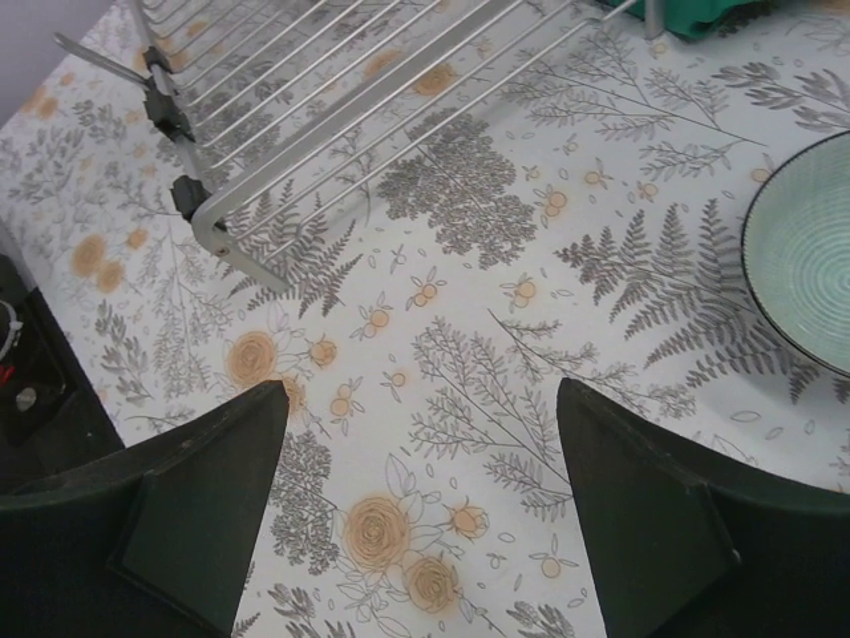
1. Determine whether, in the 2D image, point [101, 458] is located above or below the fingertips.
below
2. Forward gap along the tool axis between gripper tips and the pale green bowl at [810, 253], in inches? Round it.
4
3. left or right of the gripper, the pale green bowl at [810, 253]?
right
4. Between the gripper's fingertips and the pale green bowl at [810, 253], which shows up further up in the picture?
the pale green bowl at [810, 253]
